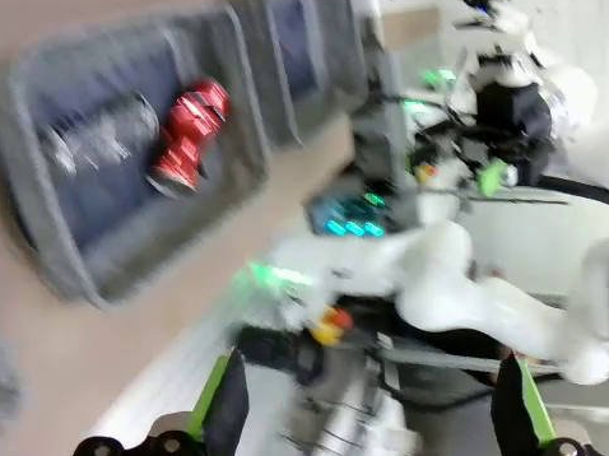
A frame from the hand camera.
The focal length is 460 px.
Question: Pixel (140, 99) and pixel (340, 437): which is further from the camera?
Answer: pixel (340, 437)

Question: For my depth test, please say which of pixel (557, 256) and the red can at (189, 152) is the farther object.
Answer: pixel (557, 256)

Question: Tell me the distance from the camera to pixel (3, 417). I need it in millimetres.
Answer: 272 mm

Question: For this image, is pixel (489, 97) less than 1200 mm away from the camera?
Answer: yep

Question: how far away is pixel (349, 279) from the camera in this shot
I need it in millimetres.
Answer: 898 mm

Question: Can you measure pixel (557, 256) to the red can at (189, 152) in millimetres?
Answer: 3508 mm

Question: Pixel (180, 88) to pixel (349, 279), how far in millimetres?
Answer: 521 mm

Question: camera to pixel (180, 88) distance pls
I need it in millimetres.
Answer: 517 mm

